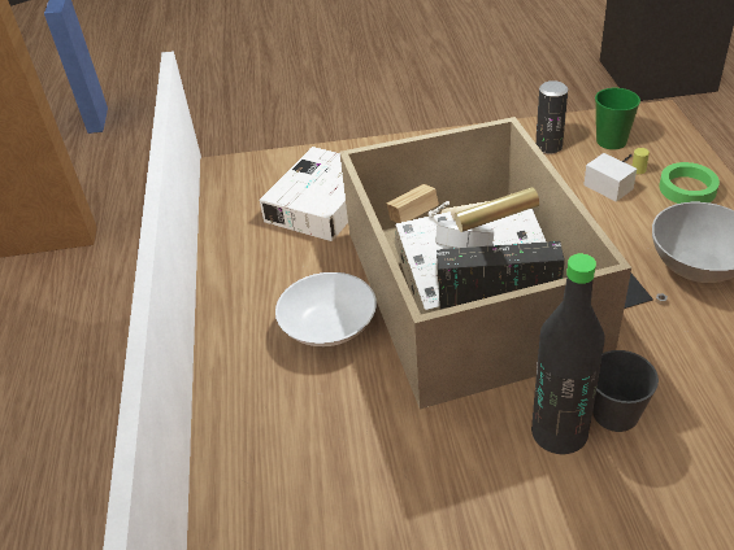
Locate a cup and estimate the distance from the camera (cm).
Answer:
(624, 384), 107.3 cm

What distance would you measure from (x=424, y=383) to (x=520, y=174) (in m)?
0.444

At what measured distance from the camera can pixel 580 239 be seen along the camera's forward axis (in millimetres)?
1148

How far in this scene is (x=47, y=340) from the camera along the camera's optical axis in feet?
7.350

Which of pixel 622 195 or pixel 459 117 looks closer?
pixel 622 195

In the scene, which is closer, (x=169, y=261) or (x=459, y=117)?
(x=169, y=261)

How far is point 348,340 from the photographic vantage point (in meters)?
1.213

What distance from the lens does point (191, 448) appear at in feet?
3.590

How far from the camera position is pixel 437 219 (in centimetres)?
123.8

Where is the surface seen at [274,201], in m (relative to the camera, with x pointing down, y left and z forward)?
(-0.126, 0.155, 1.396)

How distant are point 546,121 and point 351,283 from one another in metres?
0.518

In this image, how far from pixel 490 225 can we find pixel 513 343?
0.238 metres

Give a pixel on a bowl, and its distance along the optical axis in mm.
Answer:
(326, 309), 1260 mm

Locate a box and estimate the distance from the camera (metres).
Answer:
(309, 196), 1.400 metres

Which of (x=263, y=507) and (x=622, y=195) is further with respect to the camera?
(x=622, y=195)

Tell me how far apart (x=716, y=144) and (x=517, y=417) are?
1994 mm

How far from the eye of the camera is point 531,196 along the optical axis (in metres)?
1.033

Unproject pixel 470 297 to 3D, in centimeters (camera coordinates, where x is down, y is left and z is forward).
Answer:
(3.2, -14.7, 113.4)

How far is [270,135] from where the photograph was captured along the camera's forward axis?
2.913m

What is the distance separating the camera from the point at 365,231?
120.9 centimetres
